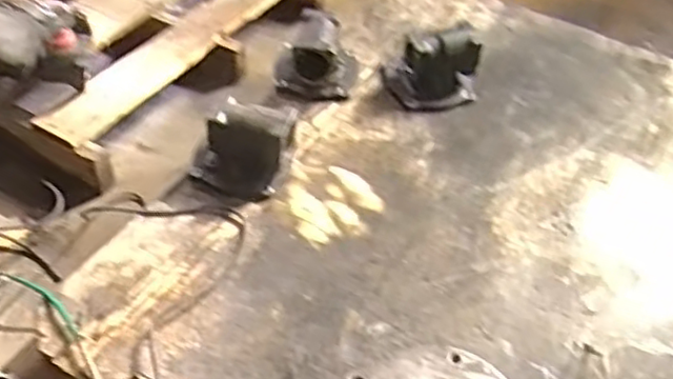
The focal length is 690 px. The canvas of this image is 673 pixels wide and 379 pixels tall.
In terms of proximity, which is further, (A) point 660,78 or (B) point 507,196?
(A) point 660,78

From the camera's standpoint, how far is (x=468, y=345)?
92.6 centimetres

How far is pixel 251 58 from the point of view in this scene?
155.2cm

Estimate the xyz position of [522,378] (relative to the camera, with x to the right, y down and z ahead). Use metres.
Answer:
(0.245, 0.250, 0.904)

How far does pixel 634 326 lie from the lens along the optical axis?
3.187 feet

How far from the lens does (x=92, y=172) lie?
1.220 m

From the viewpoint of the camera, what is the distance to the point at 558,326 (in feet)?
3.126

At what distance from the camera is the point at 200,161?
110.5 cm

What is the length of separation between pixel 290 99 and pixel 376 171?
0.773 feet

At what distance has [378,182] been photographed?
3.689ft

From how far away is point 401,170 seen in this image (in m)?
1.148

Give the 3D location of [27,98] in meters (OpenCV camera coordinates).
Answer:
(-0.576, -0.170, 1.301)

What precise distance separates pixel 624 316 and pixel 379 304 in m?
0.355

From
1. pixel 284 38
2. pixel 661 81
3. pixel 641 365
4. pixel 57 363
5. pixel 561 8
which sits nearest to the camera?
pixel 57 363

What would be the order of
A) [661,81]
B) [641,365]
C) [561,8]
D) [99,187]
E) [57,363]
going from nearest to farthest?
1. [57,363]
2. [641,365]
3. [99,187]
4. [661,81]
5. [561,8]

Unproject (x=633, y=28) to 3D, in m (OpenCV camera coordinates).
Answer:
(0.833, -0.450, 1.928)

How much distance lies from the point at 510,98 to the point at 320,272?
57.3 centimetres

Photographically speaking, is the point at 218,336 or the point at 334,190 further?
the point at 334,190

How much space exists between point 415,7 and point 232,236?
77.2 cm

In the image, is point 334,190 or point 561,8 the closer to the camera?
point 334,190

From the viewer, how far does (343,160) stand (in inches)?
45.67

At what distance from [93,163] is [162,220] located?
257mm

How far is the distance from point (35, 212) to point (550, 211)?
0.863m
